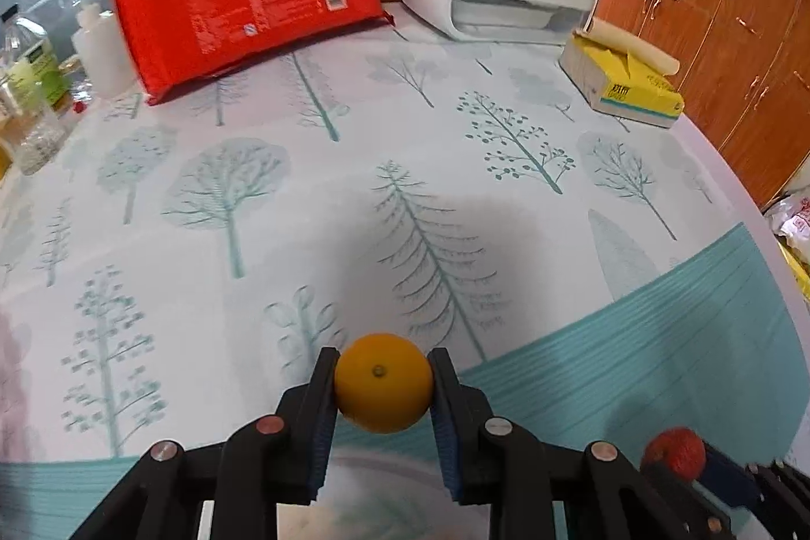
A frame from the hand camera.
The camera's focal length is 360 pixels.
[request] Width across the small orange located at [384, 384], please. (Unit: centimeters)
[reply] I'd put it at 2.8 cm.
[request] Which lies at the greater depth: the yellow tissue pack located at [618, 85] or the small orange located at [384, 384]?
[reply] The yellow tissue pack, it's more distant.
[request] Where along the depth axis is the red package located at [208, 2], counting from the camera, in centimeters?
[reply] Maybe 23.5 cm.
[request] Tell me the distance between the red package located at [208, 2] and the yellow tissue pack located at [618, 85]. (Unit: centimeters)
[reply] The distance is about 41.0 cm.
